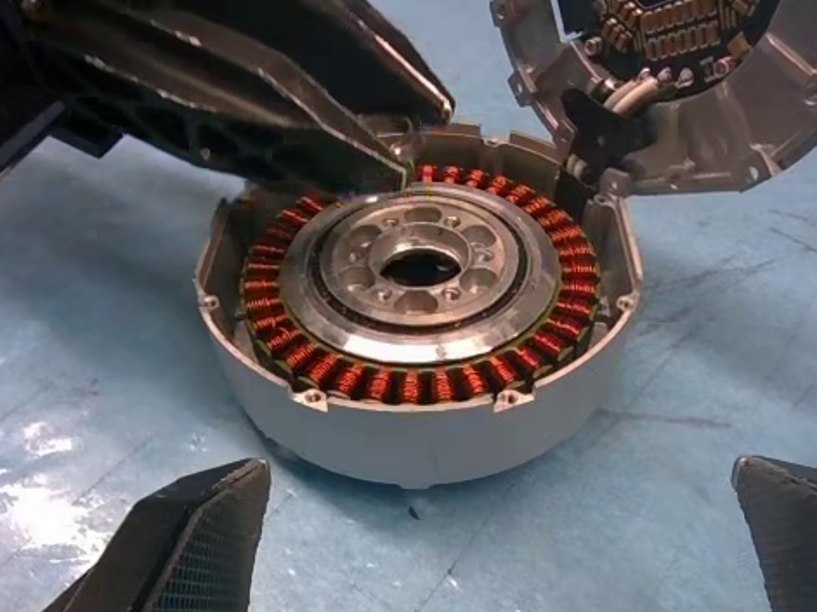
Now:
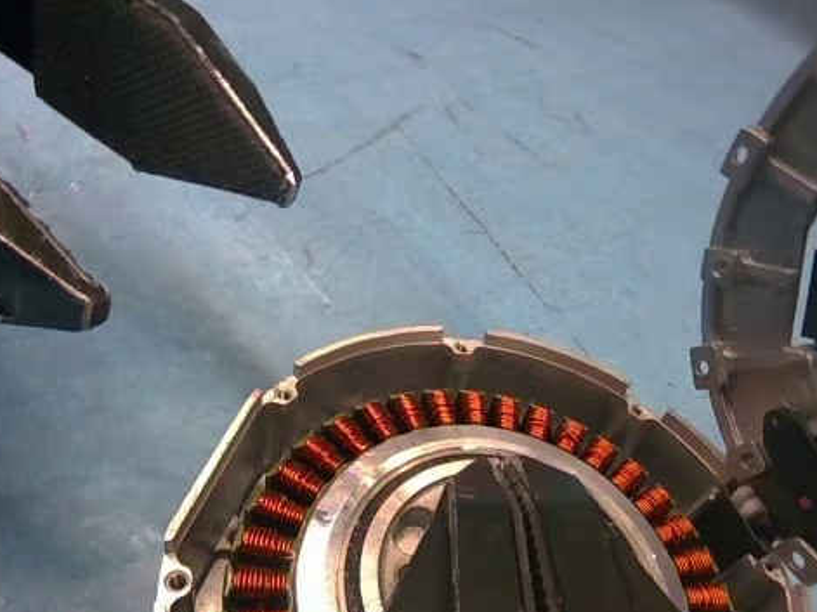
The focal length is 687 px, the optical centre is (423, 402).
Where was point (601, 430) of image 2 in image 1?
[475, 167]
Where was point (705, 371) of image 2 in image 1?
[521, 90]
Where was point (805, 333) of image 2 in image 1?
[568, 31]
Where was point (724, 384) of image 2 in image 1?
[534, 92]
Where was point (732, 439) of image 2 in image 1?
[552, 127]
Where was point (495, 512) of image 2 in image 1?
[379, 180]
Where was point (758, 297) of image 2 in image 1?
[531, 20]
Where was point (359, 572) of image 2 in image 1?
[330, 285]
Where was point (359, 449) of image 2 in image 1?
[307, 223]
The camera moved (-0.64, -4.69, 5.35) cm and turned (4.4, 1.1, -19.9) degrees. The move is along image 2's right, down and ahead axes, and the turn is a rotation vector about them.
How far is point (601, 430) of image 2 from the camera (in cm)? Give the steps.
In image 1: (475, 167)
Lens distortion: small
Corrected for the turn = (475, 167) rotated by (-4.4, -1.1, 19.9) degrees = (527, 252)
Shift in y = 252 - 430 = -178 px
Pixels from centre = 252 - 402 = -150 px
Depth = (focal length × move down - pixels from centre × move ahead) / shift = (687 × (-4.69) - (-150) × 5.35) / (-178) = (-3222.03 - (-802.5)) / (-178) = -2419.53 / (-178) = 13.6 cm
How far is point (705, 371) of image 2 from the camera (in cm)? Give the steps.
In image 1: (521, 90)
Lens distortion: small
Corrected for the turn = (521, 90) rotated by (-4.4, -1.1, 19.9) degrees = (593, 199)
Shift in y = 199 - 371 = -172 px
Pixels from centre = 199 - 402 = -203 px
Depth = (focal length × move down - pixels from centre × move ahead) / shift = (687 × (-4.69) - (-203) × 5.35) / (-172) = (-3222.03 - (-1086.05)) / (-172) = -2135.98 / (-172) = 12.4 cm
